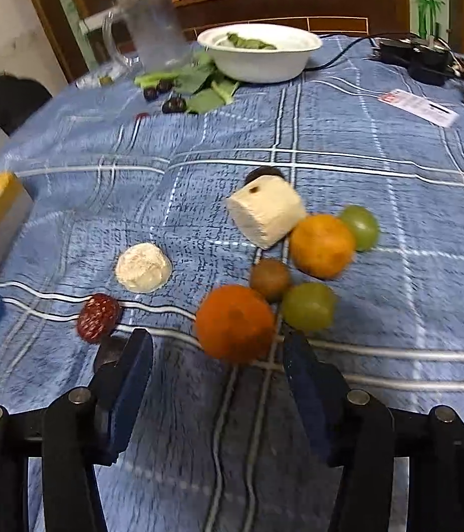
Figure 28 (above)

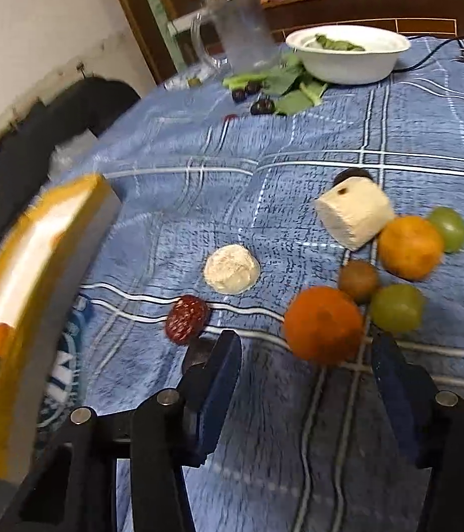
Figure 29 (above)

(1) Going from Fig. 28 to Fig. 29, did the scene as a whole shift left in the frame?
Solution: no
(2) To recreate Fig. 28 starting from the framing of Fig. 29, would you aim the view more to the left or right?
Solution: right
